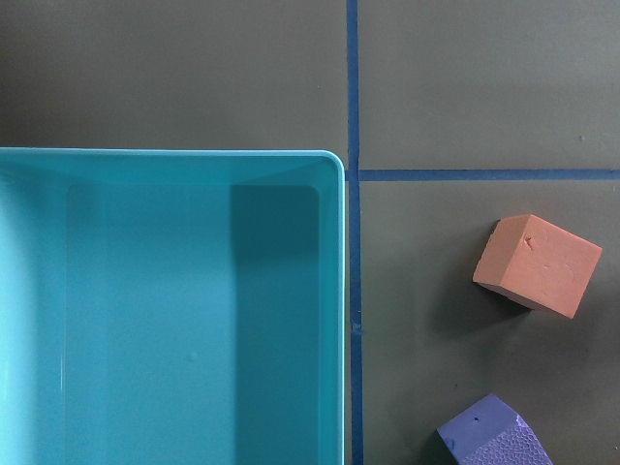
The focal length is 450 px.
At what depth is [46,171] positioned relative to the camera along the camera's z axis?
13.77 inches

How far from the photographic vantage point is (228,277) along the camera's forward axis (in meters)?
0.395

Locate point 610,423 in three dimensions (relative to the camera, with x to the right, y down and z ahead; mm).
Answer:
(272, 171, 406)

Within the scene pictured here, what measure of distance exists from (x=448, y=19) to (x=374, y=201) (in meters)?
0.177

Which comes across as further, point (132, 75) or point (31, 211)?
point (132, 75)

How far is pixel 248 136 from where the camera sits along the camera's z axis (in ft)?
1.309

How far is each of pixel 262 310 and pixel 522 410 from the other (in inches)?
9.85

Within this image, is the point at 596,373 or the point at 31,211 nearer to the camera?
the point at 31,211

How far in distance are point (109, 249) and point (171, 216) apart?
0.061 metres

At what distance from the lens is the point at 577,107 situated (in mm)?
409

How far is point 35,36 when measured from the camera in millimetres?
395

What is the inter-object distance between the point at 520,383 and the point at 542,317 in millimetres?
62

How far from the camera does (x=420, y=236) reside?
40.3cm

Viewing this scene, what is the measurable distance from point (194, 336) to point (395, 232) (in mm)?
200

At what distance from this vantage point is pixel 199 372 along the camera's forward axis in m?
0.393

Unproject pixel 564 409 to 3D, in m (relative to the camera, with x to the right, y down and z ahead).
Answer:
(0.229, 0.157, 0.405)

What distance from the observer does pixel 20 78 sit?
39.4 cm

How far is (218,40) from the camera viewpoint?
0.399 meters

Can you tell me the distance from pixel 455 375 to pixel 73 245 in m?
0.355

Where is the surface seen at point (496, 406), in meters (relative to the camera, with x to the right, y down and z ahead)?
(0.157, 0.145, 0.381)
